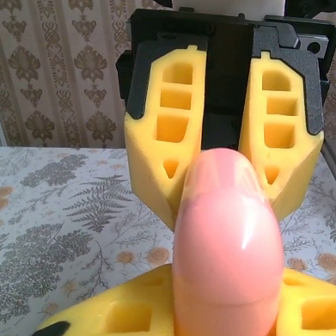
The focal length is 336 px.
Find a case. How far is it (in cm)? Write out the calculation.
Location: (227, 236)
Edge pixels: (173, 257), (283, 257)
Apparent size = 283 − 173 = 110 px
Physical size ≈ 2.0 cm
Depth = focal length × physical size / apparent size = 336 × 2.0 / 110 = 6.1 cm
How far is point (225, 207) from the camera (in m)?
0.06
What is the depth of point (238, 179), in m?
0.07
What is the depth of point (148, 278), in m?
0.08
